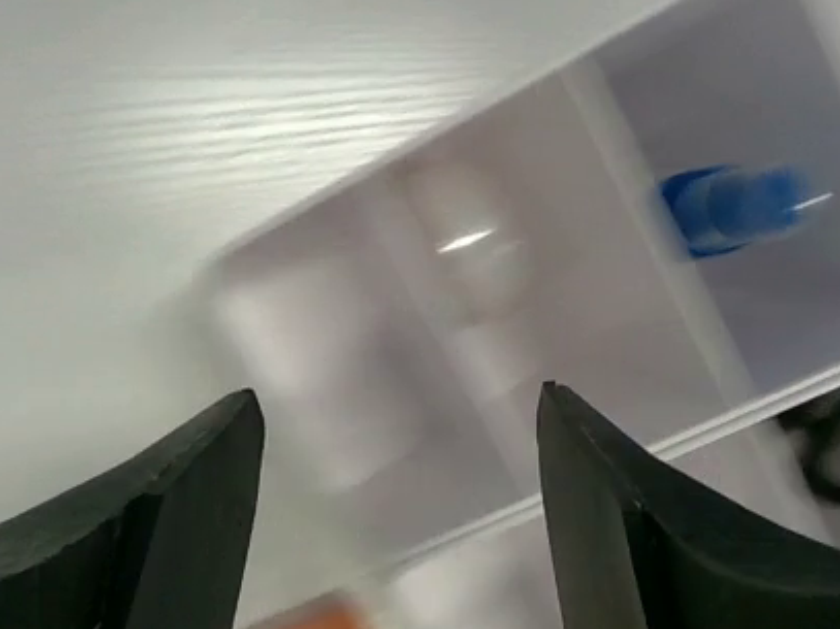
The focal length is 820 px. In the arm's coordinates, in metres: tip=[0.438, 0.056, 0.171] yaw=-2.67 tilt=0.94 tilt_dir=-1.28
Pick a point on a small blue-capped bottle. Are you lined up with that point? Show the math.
Small blue-capped bottle: at (727, 207)
Spot straight below the gripper: (319, 374)
Offset right in the picture ~ 0.084 m
Offset up in the picture ~ 0.042 m
Picture right, in the arm's axes = (cos(yaw), sin(yaw)) = (cos(-2.67), sin(-2.67)) = (-0.891, -0.454)
Picture up, in the arm's axes = (-sin(yaw), cos(yaw)) = (0.454, -0.891)
Move = offset right * picture right + offset up * picture up = 0.084 * (-0.891, -0.454) + 0.042 * (0.454, -0.891) = (-0.056, -0.076) m
Goal = tip + move = (0.438, 0.056) + (-0.056, -0.076) = (0.382, -0.020) m
Distance to move = sqrt((-0.056)**2 + (-0.076)**2) = 0.094 m
Lined up (within 0.02 m)? 0.094 >= 0.02, so no
